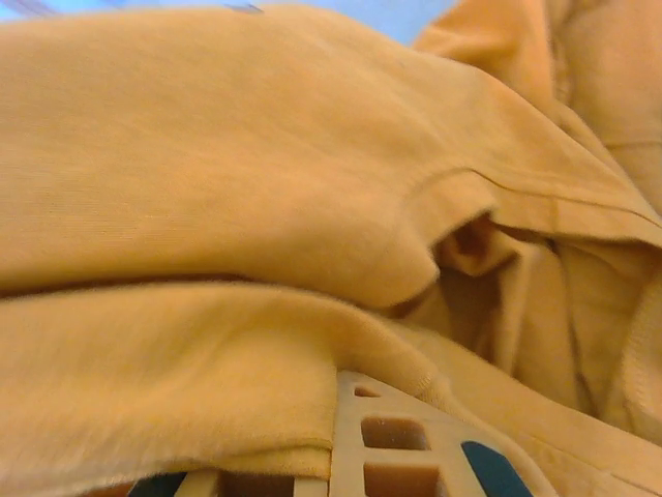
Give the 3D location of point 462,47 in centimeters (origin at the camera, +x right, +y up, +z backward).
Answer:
(6.1, 9.0, -18.3)

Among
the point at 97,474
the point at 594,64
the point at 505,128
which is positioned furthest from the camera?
the point at 594,64

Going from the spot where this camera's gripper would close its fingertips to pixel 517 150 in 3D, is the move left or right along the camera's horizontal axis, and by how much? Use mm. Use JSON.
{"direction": "right", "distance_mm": 70}

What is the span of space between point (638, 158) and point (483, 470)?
0.165m

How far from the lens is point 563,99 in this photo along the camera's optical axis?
0.178 meters

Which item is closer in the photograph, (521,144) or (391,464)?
(391,464)

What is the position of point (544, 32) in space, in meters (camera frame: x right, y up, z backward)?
(0.091, 0.090, -0.171)

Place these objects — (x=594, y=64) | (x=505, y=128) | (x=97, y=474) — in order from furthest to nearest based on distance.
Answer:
(x=594, y=64) > (x=505, y=128) > (x=97, y=474)

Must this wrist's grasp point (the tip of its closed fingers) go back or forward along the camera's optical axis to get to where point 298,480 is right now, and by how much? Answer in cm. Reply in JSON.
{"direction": "back", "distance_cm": 3.9}

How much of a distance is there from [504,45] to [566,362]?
0.451ft

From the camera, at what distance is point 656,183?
16.1cm

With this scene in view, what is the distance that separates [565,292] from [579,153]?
5.6cm

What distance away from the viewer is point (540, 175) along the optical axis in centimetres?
15.2

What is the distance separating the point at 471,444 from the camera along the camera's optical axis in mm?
62

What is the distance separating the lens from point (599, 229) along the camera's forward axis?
0.148 meters

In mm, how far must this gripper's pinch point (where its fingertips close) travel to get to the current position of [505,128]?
116

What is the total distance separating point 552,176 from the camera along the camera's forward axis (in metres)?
0.152

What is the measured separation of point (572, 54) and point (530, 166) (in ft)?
0.234

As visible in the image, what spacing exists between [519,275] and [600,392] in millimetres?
56

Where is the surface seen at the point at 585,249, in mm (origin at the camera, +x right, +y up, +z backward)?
(103, -1, -161)

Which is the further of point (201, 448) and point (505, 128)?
point (505, 128)

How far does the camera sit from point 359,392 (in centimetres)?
8.3

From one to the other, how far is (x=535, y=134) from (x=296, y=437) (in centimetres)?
14.2

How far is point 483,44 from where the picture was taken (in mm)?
181

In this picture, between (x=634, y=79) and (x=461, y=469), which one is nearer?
(x=461, y=469)

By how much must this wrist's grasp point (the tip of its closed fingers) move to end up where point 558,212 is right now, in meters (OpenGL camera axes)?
(0.086, 0.046, -0.059)

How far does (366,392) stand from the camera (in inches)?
3.14
